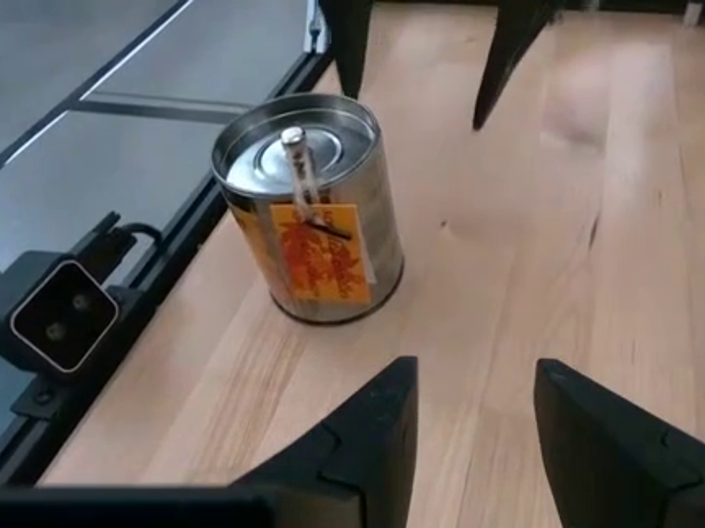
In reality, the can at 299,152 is 71 mm wide.
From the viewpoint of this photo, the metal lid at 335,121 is 244 mm away.
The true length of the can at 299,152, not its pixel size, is 113 mm.
